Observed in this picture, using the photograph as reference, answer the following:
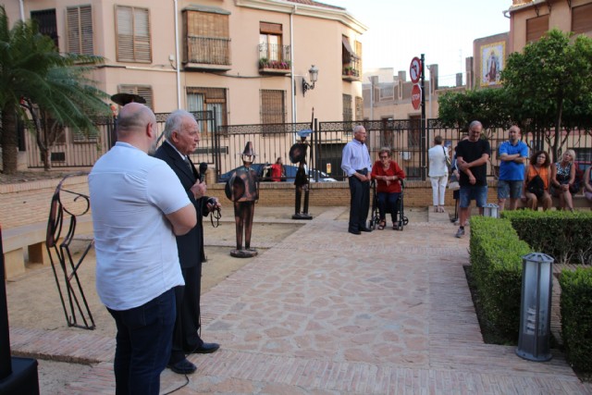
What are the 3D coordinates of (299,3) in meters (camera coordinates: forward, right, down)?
(25.14, 0.15, -9.22)

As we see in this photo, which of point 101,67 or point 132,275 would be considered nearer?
point 132,275

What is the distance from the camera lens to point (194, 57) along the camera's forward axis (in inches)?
866

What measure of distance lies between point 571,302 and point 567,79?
26.9 ft

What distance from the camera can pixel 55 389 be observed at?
3912 millimetres

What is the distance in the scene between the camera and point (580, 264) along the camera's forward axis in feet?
23.7

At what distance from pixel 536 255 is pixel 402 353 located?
1.32m

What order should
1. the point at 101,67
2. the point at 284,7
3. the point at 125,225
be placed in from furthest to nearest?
the point at 284,7 > the point at 101,67 > the point at 125,225

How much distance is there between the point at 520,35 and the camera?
2678cm

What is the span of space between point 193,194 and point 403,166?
10792 mm

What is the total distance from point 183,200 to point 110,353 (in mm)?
2271

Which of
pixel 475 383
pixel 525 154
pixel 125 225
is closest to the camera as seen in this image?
pixel 125 225

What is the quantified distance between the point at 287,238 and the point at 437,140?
4537 millimetres

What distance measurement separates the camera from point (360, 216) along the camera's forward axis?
31.3 ft

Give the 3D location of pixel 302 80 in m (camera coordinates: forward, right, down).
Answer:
(25.16, 0.29, -5.54)

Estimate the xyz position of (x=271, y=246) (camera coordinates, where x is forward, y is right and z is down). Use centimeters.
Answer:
(857, -40, 79)

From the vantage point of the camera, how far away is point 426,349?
443cm

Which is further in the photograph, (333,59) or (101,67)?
(333,59)

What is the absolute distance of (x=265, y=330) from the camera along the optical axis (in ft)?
16.1

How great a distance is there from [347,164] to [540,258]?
18.0ft

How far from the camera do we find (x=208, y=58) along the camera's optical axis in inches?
880

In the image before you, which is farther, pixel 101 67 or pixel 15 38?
pixel 101 67

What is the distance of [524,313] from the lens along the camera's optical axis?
4211mm
